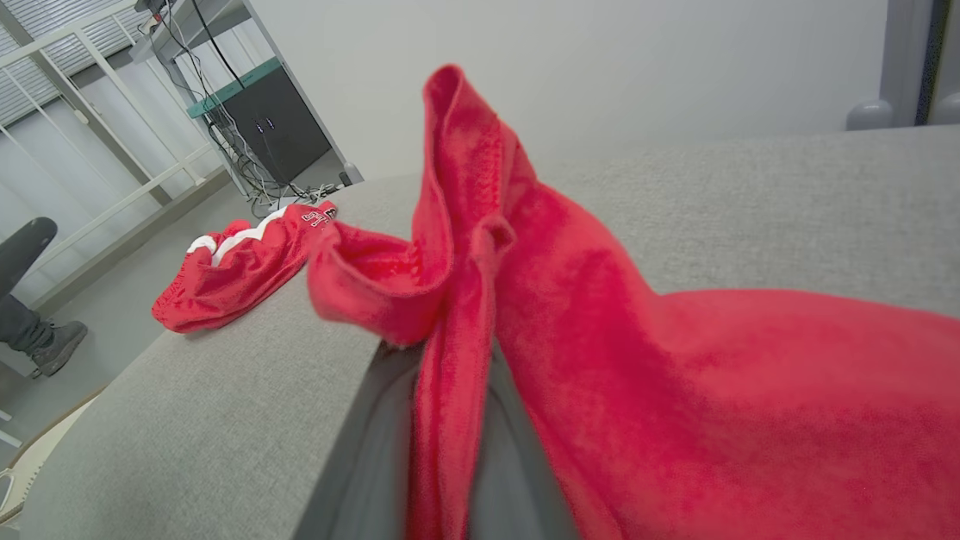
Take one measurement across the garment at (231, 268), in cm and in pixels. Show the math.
True size ≈ 21.5 cm
Opposite edges: (155, 318), (331, 204)
Apparent size = √((331 - 155)² + (318 - 204)²) = 210 px
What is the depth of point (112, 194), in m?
2.635
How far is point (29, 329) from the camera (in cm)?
196.7
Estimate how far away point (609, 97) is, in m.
0.589
